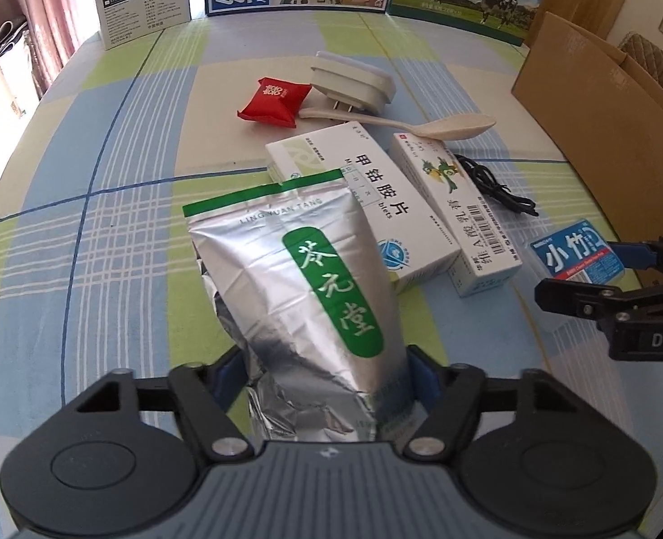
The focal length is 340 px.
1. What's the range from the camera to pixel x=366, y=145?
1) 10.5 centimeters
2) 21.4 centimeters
2
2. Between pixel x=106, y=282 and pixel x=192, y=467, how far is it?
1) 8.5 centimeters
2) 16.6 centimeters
2
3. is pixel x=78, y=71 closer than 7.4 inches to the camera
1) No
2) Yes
1
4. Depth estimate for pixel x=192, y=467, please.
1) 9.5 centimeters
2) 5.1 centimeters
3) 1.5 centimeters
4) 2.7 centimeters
2
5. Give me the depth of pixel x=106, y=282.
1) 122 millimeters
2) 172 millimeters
2
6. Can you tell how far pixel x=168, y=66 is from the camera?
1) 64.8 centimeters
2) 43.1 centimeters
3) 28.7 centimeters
3
